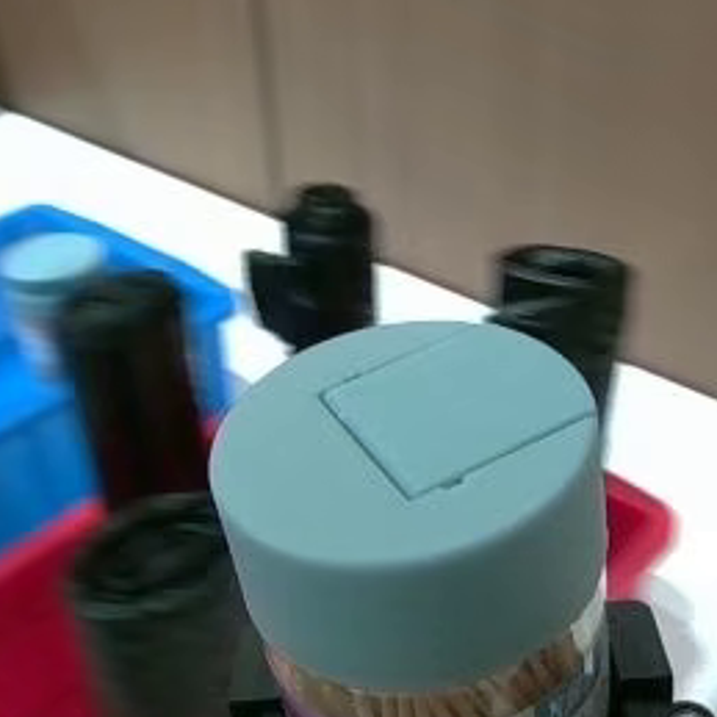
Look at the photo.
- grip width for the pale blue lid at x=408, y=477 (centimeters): 4.1
